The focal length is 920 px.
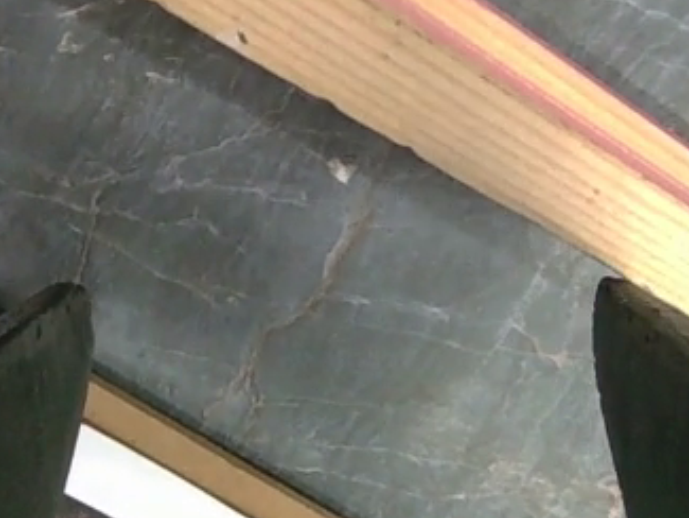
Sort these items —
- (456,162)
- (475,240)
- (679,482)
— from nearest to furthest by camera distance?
(679,482) → (456,162) → (475,240)

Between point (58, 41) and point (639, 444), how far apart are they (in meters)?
0.10

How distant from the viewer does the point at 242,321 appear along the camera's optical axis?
0.16 meters

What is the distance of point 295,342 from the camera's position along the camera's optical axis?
169 millimetres

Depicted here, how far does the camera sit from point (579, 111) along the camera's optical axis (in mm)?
140

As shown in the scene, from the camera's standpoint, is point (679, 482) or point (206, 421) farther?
point (206, 421)

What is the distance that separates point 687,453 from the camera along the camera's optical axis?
109 mm

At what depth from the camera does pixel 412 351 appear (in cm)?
17.4

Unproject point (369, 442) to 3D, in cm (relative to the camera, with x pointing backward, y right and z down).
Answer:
(-18.7, 0.5, 3.6)

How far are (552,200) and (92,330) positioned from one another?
7.6cm

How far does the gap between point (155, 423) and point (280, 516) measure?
3.7cm

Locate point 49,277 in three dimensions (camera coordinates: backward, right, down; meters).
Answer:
(-0.152, -0.048, 0.003)

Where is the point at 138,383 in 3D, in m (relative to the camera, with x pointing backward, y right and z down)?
(-0.169, -0.037, 0.022)

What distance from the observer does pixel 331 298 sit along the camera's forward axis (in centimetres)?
16.4

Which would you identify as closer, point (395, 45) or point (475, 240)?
point (395, 45)

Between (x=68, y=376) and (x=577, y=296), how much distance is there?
9.2 cm

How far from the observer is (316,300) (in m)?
0.16

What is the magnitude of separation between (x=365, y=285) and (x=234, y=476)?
5.0 centimetres

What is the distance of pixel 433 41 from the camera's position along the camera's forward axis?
12.2cm

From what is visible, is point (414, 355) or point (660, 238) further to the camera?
point (414, 355)

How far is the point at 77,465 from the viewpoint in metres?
0.17

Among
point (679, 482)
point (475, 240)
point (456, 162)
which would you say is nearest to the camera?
point (679, 482)

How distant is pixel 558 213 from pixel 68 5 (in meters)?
0.08
